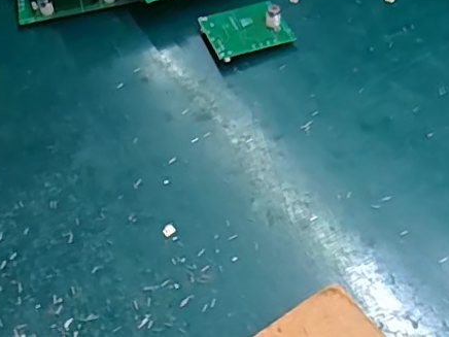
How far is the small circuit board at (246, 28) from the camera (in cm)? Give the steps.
Opposite edges: (209, 43), (284, 19)
Real size ~ 5.3 cm
Size in pixels = sqrt((284 - 209)**2 + (43 - 19)**2) = 79 px
Focal length ~ 610 px
Depth = focal length * real size / size in pixels = 610 * 5.3 / 79 = 40.9 cm
